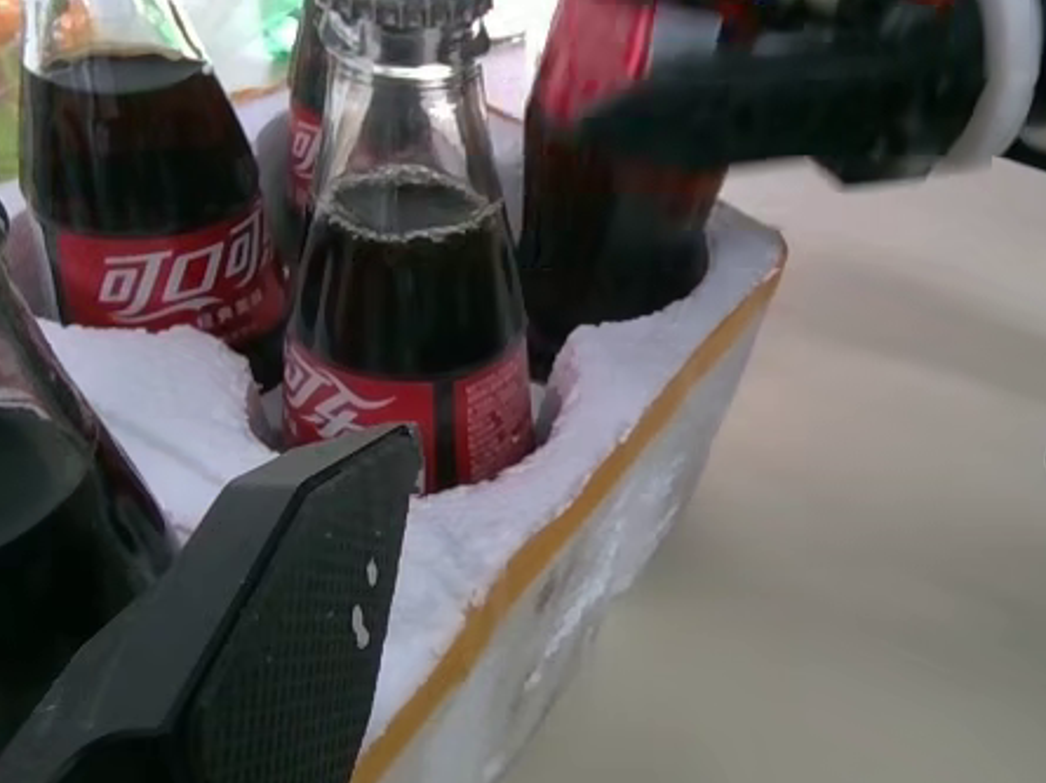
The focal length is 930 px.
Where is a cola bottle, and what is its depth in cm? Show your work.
Pixel: (139, 168)
Edge pixels: (22, 135), (221, 87)
Span in the image = √((221 − 22)² + (135 − 87)²) = 205 px
Actual span ≈ 4.2 cm
Distance = focal length × actual span / span in the image = 930 × 4.2 / 205 = 19.1 cm
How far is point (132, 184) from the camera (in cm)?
19.7
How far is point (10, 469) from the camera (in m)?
0.109
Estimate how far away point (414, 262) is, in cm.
17.3
